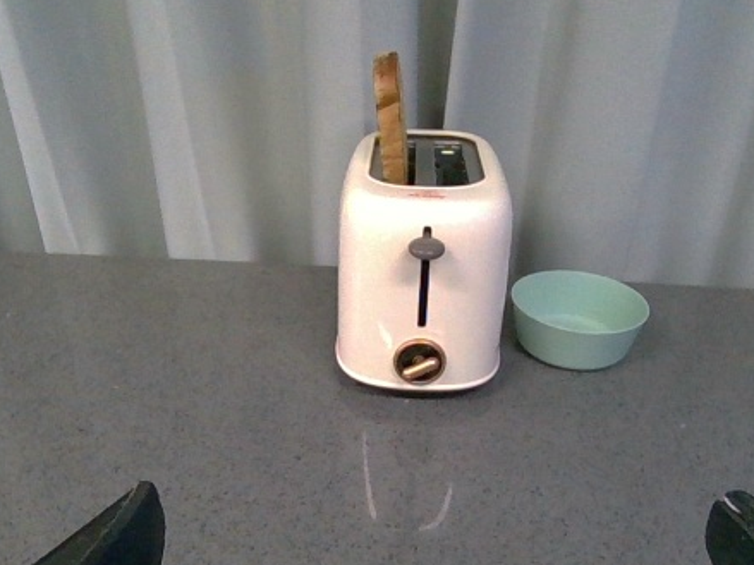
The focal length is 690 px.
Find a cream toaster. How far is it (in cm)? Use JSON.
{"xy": [425, 244], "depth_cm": 45.5}
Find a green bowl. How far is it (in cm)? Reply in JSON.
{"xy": [562, 306], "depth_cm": 66.8}
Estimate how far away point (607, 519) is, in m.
0.441
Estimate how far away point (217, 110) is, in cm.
68.6
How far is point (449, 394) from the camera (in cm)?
56.4
